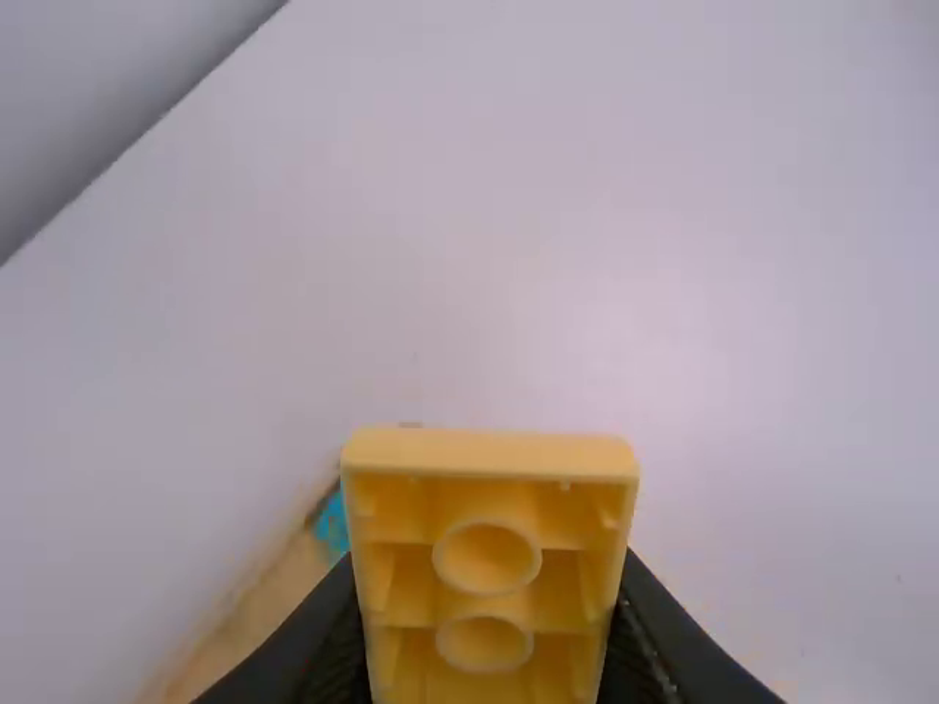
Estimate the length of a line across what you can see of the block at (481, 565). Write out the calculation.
Physical size ≈ 3.1 cm
Edge pixels: (354, 565), (622, 565)
Apparent size = 622 - 354 = 268 px
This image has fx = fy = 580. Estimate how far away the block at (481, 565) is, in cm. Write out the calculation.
Depth = focal length * physical size / apparent size = 580 * 3.1 / 268 = 6.7 cm
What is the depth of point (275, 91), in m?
0.309
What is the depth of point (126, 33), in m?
0.278
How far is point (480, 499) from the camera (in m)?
0.061
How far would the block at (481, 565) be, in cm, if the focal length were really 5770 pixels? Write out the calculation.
Depth = focal length * physical size / apparent size = 5770 * 3.1 / 268 = 66.7 cm
